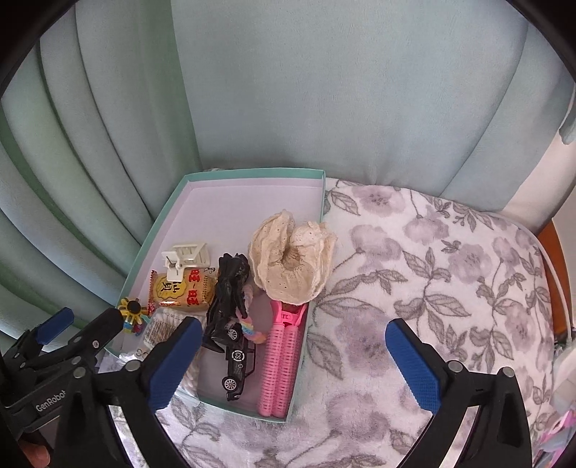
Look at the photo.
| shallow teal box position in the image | (162, 217) |
